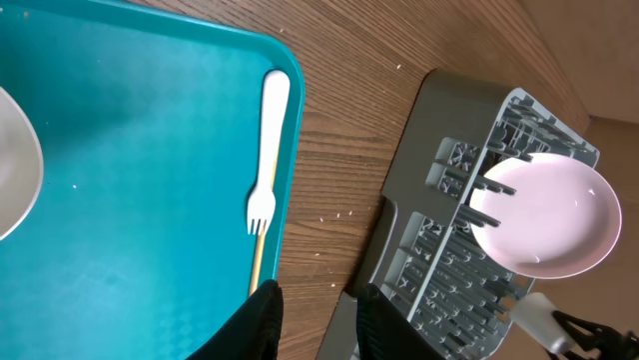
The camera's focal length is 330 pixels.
(1) what correction lines the end effector up with the teal tray at 132,79? horizontal and vertical
Answer in metres.
Solution: Just 0.128 m left and 0.038 m up.
(2) Quick check: fingertips to the teal tray at 132,79, along the approach axis, how far (metres)?
Solution: 0.156 m ahead.
(3) What lateral correction lines the TCP up with the white fork at 261,210 (metres)?
Solution: About 0.056 m left.
(4) Given the gripper's current pointing direction, how far ahead of the fingertips is the white fork at 261,210 (metres)?
Solution: Approximately 0.193 m.
